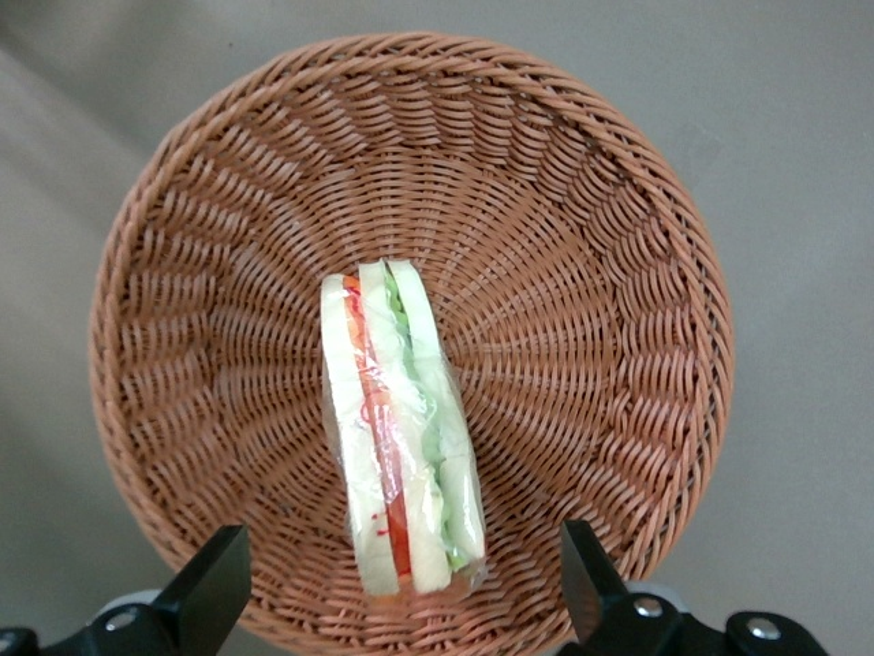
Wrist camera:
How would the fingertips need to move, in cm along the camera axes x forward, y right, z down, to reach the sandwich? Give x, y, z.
(1.8, 0.4, 1.3)

